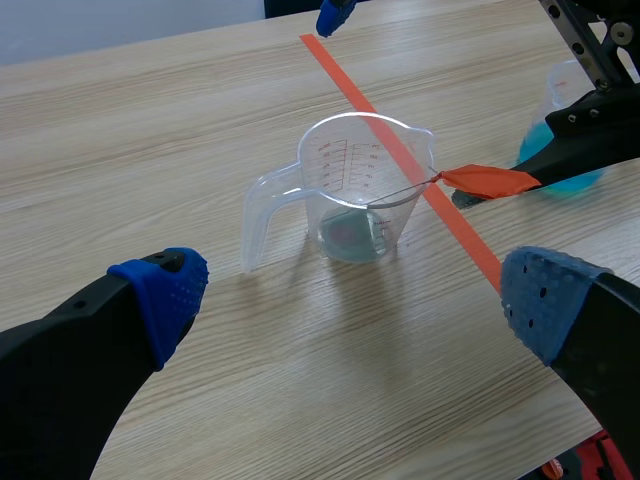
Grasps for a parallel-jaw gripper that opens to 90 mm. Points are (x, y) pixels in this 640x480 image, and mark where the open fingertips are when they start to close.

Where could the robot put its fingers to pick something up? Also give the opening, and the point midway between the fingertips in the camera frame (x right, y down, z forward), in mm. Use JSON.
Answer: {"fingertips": [[365, 202], [365, 263]], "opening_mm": 52, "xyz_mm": [28, -11, 264]}

